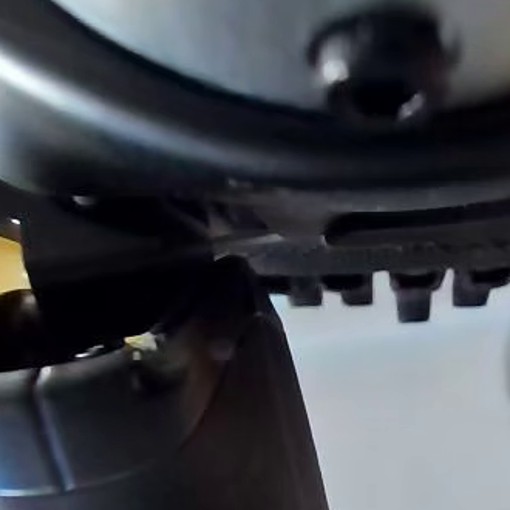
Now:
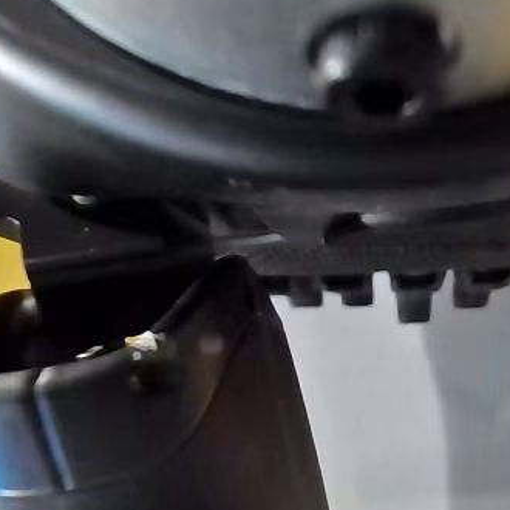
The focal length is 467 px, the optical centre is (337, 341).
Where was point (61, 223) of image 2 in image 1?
on the gripper
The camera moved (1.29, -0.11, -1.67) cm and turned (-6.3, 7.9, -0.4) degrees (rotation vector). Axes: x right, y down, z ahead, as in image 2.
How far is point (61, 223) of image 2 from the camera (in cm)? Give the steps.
Match in image 1: it moves with the camera, so can't triangulate
Depth by eye ~ 7.3 cm
